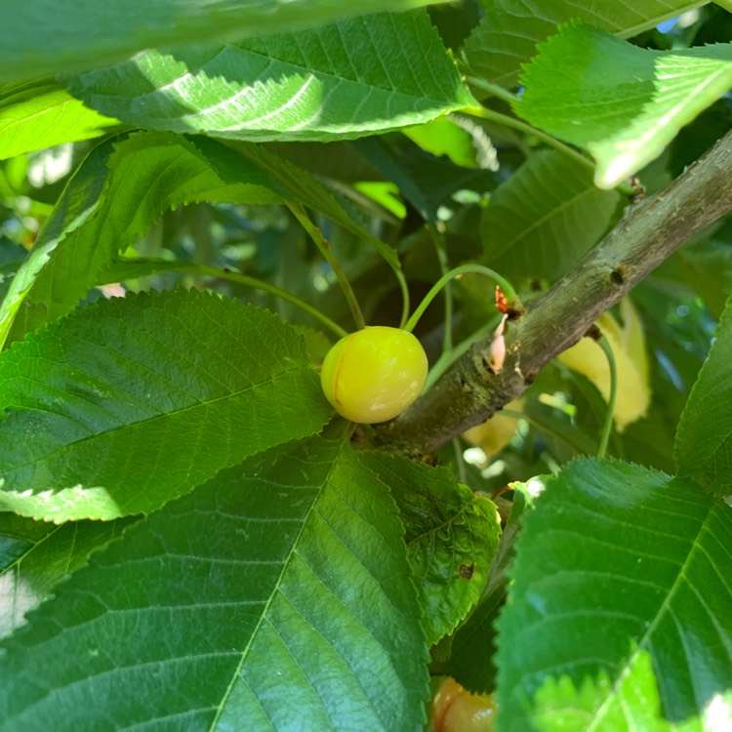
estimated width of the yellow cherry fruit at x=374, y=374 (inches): 0.8
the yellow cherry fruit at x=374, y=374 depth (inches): 8.1
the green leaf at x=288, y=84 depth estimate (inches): 7.8
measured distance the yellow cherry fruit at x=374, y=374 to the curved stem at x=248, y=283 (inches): 2.2
